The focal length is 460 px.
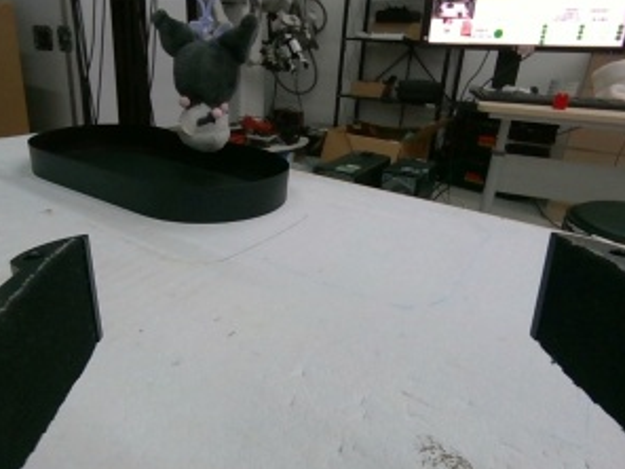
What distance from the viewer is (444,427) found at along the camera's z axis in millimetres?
181

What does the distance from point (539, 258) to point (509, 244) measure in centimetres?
2.6

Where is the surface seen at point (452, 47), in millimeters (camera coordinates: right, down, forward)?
(482, -648, 1641)

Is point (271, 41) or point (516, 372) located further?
point (271, 41)

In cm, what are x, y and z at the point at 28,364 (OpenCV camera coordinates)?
(-4.1, 1.9, 6.2)

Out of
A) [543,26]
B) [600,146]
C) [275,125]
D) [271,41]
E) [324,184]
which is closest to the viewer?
[324,184]

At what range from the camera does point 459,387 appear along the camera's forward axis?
0.667 ft

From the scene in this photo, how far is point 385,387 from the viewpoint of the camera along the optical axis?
199 millimetres

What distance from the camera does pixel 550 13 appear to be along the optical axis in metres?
1.491

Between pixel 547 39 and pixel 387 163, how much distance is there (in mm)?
654

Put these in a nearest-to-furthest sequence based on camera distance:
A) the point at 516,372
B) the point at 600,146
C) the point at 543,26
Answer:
the point at 516,372, the point at 543,26, the point at 600,146

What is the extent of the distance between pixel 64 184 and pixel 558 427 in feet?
1.340

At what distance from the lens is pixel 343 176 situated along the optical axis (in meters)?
1.646

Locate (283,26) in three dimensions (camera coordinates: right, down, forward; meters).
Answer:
(-0.188, -1.338, 2.938)

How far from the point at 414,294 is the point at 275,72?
332.9 cm

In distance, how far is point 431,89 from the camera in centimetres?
282.5

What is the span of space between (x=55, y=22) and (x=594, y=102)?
1884 millimetres

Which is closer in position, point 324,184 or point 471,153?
point 324,184

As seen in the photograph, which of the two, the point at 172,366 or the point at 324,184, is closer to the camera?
the point at 172,366

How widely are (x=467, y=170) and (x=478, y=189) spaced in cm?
12.7

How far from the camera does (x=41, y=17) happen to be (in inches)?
67.46

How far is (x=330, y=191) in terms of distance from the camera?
0.453 meters

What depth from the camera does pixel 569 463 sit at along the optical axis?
0.172 meters
